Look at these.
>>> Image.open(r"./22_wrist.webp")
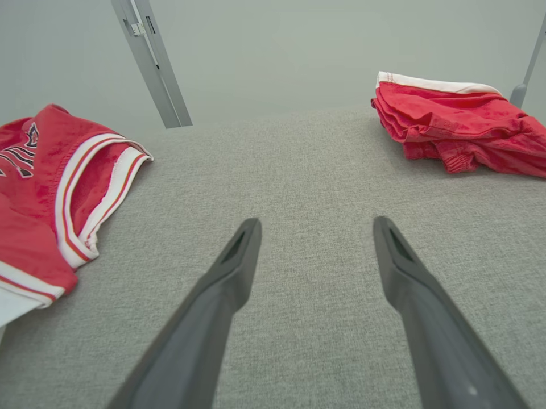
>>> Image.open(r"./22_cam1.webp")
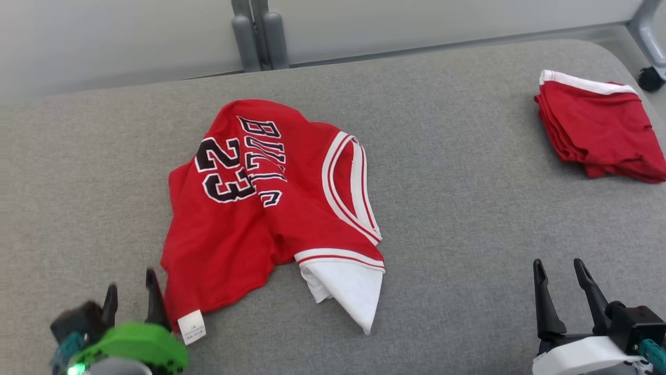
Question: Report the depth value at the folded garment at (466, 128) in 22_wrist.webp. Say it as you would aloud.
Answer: Nine inches

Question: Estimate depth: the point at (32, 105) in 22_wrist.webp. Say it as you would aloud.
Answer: Thirty inches

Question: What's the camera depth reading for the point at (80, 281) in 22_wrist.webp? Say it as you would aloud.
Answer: Nine inches

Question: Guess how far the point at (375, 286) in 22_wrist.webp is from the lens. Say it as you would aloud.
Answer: Seven inches

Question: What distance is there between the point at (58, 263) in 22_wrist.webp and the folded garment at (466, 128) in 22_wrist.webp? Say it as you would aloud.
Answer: Thirteen inches

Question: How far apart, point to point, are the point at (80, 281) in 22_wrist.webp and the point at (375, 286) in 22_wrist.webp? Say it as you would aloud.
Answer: Eight inches

